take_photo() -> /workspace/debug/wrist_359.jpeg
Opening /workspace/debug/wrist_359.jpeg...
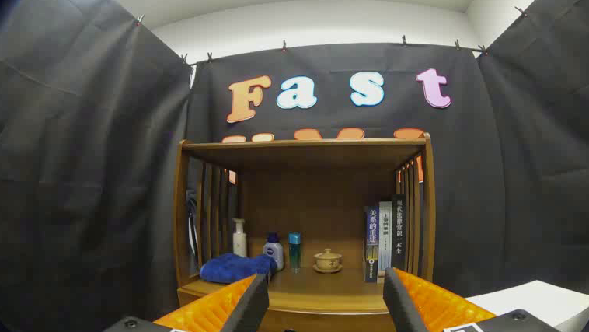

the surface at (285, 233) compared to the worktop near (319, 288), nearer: the worktop near (319, 288)
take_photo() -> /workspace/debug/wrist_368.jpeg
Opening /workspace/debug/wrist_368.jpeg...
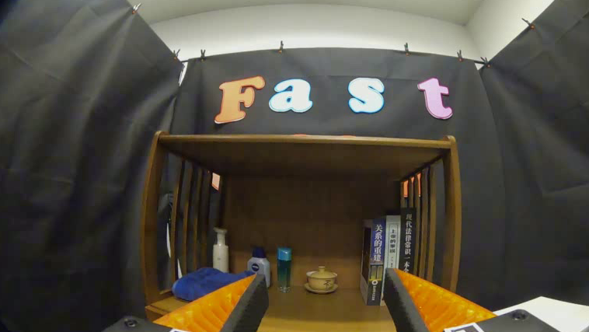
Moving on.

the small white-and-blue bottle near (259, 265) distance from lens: 63.4 centimeters
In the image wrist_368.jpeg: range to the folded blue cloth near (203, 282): 47.3 centimeters
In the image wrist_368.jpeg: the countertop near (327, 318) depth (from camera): 43.1 centimeters
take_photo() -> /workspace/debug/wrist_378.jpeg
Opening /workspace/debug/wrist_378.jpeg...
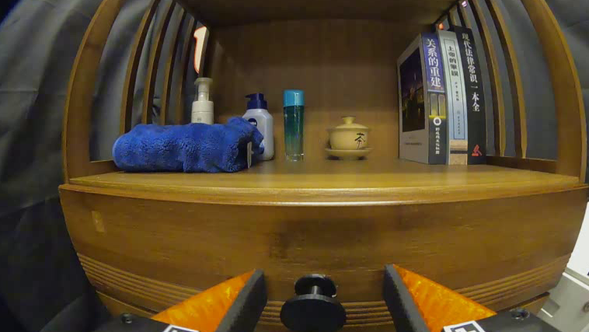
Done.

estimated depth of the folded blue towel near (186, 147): 25.0 centimeters
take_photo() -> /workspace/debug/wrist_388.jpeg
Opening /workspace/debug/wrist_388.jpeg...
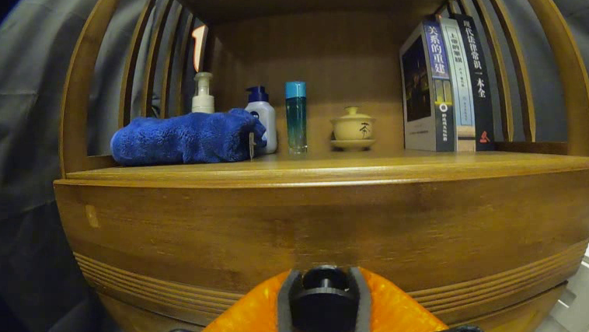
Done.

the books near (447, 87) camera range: 30.8 centimeters
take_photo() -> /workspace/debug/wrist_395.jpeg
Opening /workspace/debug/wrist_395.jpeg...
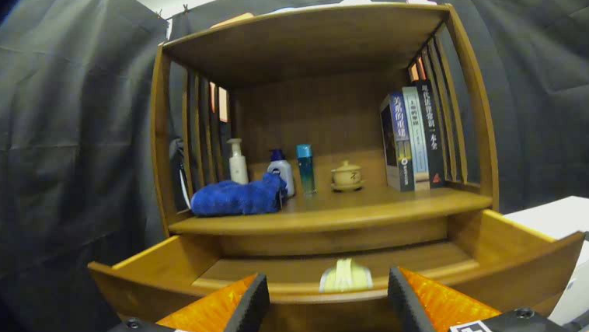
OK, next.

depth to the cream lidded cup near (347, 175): 61.2 centimeters
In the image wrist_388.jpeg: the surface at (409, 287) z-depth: 14.5 centimeters
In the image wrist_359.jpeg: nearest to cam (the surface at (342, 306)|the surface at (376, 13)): the surface at (342, 306)
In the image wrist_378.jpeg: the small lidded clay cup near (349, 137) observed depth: 43.5 centimeters
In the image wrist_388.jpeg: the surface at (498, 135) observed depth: 29.2 centimeters
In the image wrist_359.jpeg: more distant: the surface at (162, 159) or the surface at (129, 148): the surface at (162, 159)
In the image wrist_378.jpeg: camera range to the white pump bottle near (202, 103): 45.7 centimeters
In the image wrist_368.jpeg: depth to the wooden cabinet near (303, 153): 49.4 centimeters
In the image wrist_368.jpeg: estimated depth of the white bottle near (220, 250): 64.9 centimeters
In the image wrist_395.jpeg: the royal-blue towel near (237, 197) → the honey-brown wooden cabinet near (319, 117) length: 38.8 centimeters
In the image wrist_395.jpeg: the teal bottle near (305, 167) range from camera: 64.2 centimeters
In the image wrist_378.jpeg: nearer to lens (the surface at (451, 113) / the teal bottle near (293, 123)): the surface at (451, 113)
